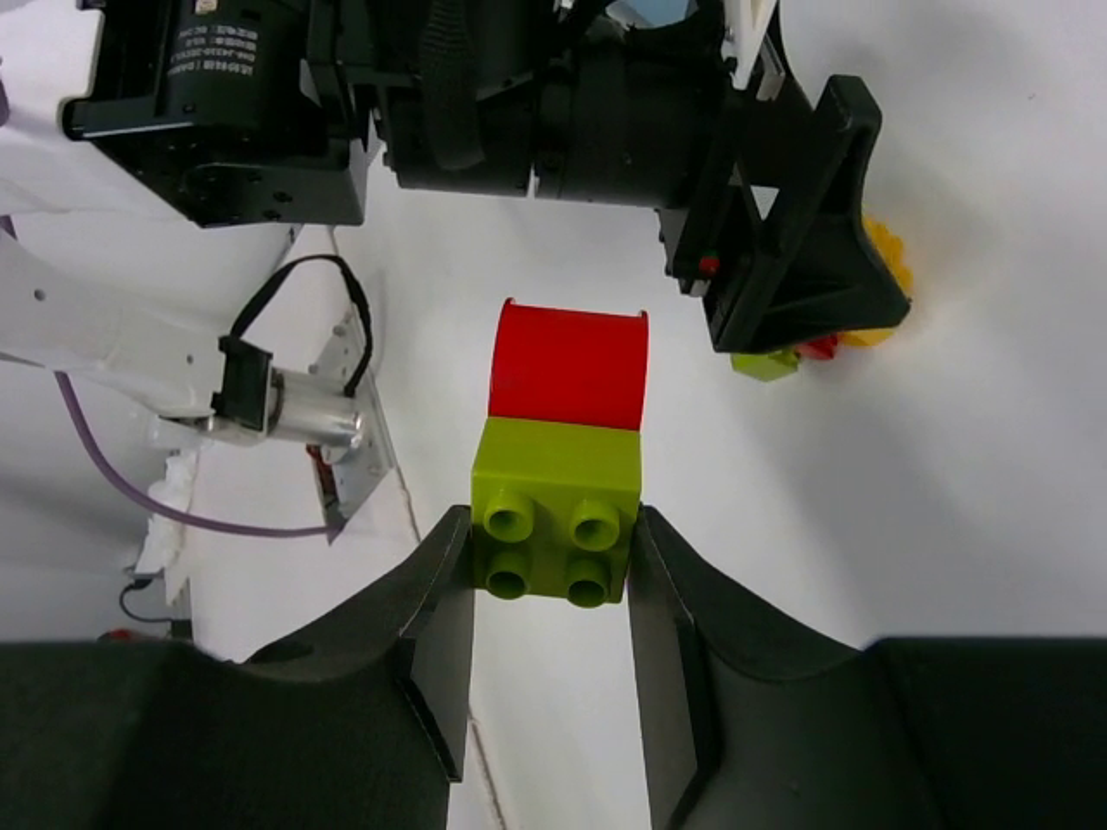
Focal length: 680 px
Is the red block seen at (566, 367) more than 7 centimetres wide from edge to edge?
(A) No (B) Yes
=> (A)
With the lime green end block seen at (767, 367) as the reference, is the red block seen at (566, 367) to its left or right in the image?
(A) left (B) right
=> (A)
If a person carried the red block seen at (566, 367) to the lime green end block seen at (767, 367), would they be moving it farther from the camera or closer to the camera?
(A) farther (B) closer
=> (A)
